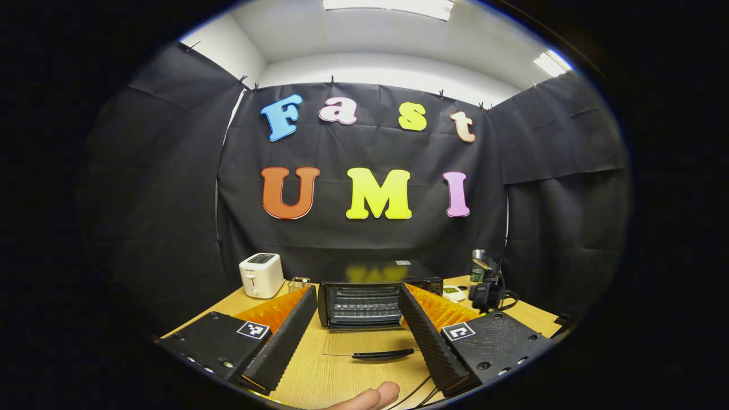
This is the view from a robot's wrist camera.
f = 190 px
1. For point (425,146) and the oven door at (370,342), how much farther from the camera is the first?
24.2 inches farther.
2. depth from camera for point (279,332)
I'd estimate 2.5 inches.
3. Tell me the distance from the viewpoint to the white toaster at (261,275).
About 19.9 inches from the camera.
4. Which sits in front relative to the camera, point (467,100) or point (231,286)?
Point (231,286) is closest.
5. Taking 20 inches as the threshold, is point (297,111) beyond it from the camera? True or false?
true
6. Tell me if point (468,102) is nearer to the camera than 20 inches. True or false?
false
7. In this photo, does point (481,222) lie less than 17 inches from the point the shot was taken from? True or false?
false
